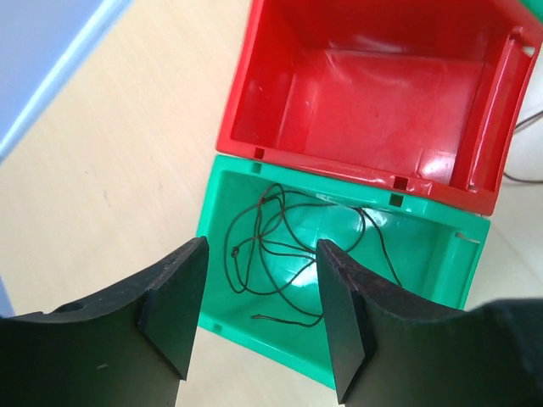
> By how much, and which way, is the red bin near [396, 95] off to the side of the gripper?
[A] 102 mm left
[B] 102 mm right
B
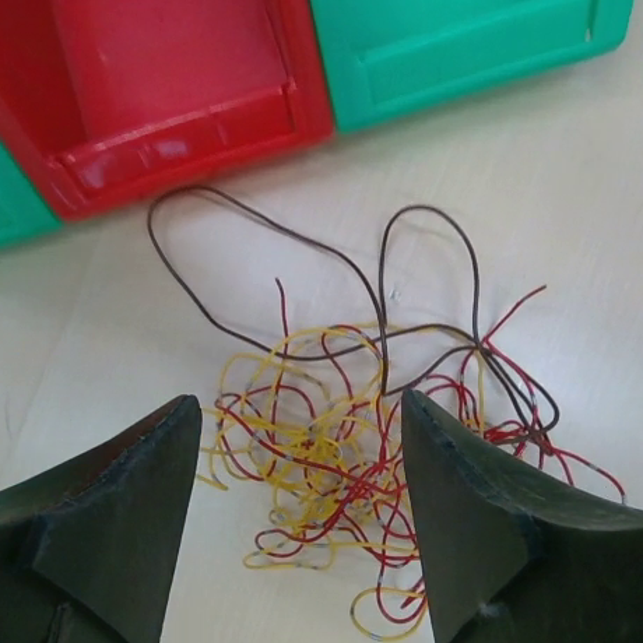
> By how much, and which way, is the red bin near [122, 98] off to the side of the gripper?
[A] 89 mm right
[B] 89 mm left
B
